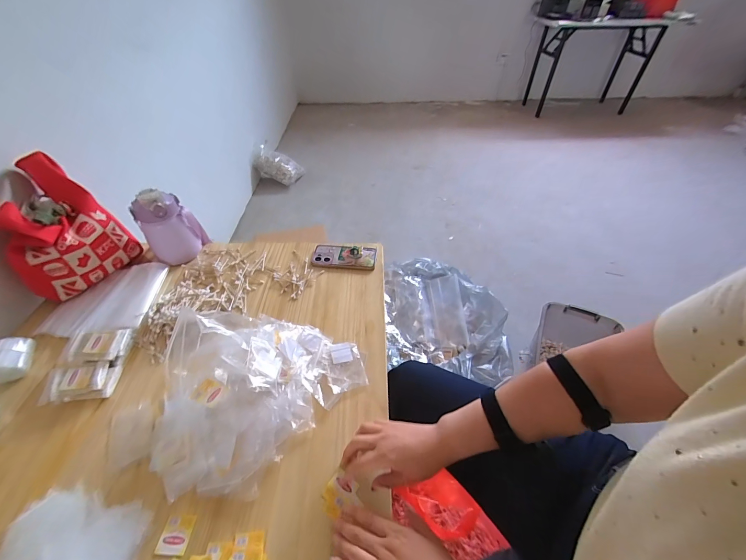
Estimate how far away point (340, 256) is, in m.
0.79
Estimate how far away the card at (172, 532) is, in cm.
42.5
